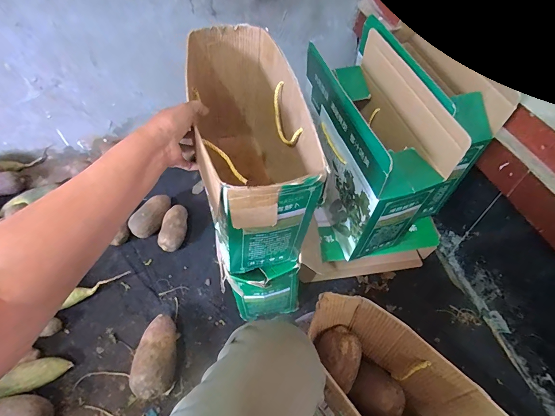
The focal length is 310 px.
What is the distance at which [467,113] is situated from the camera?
0.588 metres

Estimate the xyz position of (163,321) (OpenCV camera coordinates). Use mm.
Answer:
(-262, 259, 716)

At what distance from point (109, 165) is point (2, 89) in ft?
2.919

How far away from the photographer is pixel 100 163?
0.325 meters

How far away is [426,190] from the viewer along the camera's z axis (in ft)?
1.790

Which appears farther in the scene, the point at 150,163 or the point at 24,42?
the point at 24,42

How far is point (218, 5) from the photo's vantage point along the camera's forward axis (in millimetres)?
861

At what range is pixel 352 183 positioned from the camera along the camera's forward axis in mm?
607

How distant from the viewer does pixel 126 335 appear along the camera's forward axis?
0.744 m

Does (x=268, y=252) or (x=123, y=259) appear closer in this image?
(x=268, y=252)

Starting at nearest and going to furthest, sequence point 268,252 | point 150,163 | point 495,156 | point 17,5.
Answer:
point 150,163
point 268,252
point 495,156
point 17,5

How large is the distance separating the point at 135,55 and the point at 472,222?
3.375ft

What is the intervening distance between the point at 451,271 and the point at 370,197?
17.62 inches

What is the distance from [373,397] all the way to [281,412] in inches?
11.86

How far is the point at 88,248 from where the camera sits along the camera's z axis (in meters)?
0.303

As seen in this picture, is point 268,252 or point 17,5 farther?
point 17,5

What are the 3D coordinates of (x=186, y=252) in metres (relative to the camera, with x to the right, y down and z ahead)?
(-0.257, 0.126, 0.878)

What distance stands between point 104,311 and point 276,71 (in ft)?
2.307

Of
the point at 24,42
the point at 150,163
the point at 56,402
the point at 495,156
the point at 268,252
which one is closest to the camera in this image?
the point at 150,163

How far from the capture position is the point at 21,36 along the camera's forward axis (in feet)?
2.656

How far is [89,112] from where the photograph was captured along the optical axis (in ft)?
3.305

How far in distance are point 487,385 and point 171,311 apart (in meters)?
0.731

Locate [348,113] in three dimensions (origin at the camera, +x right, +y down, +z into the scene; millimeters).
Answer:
(122, -164, 540)
